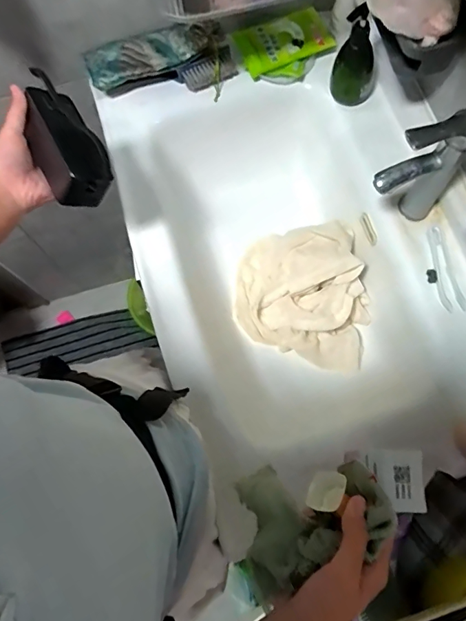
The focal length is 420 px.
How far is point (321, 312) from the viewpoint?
0.69m

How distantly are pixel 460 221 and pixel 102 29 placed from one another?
63.4cm

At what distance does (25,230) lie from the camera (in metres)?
1.06

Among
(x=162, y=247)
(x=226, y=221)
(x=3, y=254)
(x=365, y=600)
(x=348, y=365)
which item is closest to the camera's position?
(x=365, y=600)

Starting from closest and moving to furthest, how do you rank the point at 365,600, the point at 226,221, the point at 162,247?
the point at 365,600 < the point at 162,247 < the point at 226,221

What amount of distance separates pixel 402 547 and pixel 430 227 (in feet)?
1.49

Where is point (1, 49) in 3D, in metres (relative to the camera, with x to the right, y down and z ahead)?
(-0.350, -0.394, 0.702)

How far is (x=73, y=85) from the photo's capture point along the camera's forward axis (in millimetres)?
800

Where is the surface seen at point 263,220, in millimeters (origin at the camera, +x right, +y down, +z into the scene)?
(59, -165, 803)

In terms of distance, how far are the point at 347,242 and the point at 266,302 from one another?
0.550 feet

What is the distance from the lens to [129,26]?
0.72 meters

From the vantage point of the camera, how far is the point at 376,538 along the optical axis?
286 millimetres

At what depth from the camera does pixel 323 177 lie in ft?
2.56

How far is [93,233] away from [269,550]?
3.326 feet

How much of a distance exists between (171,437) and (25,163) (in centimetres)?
35.3

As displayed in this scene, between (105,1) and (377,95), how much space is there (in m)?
0.44

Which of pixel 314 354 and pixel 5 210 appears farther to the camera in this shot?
pixel 314 354

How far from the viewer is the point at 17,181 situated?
1.621 feet

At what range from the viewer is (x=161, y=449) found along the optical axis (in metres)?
0.42

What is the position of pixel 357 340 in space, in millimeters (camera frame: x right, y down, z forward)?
(218, 54, 721)

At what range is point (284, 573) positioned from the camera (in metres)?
0.29

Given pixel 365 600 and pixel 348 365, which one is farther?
pixel 348 365

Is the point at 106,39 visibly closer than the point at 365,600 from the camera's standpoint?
No
